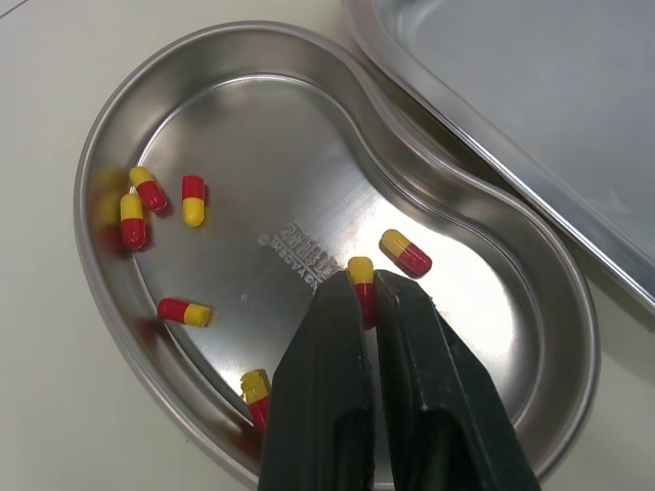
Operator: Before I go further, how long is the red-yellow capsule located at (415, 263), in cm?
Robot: The real-world length of the red-yellow capsule located at (415, 263) comes to approximately 2.0cm.
